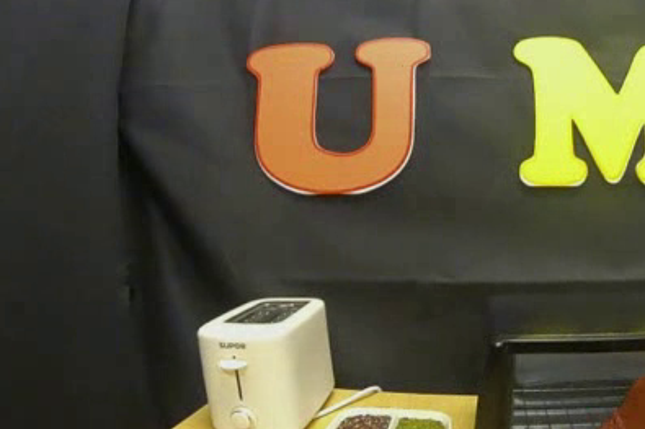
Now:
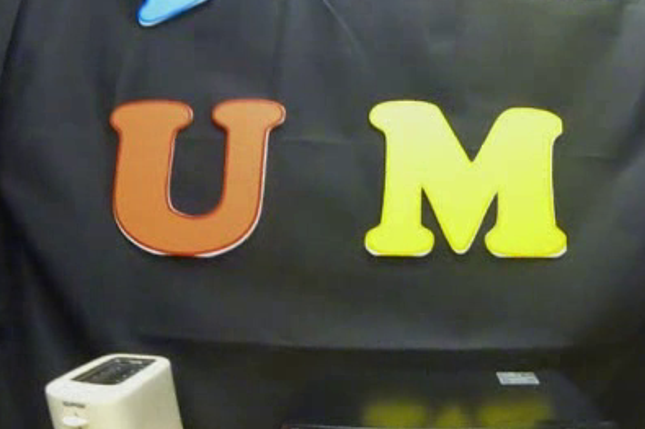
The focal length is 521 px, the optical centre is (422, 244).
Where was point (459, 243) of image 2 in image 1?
[612, 173]
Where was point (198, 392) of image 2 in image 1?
[349, 336]
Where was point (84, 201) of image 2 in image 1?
[222, 146]
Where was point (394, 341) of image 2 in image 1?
[554, 275]
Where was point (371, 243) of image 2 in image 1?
[526, 174]
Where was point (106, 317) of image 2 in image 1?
[249, 264]
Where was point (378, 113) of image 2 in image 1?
[521, 49]
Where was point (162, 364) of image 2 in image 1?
[316, 305]
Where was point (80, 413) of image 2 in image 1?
[239, 354]
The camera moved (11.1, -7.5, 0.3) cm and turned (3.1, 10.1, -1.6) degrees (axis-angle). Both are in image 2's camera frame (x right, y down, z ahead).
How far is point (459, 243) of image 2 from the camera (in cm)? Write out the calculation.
Match in image 1: (612, 173)
Lens distortion: too large to triangulate
Depth by eye ≈ 87.5 cm
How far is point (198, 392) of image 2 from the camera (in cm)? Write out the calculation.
Match in image 1: (349, 336)
Lens distortion: too large to triangulate
Depth by eye ≈ 80.5 cm
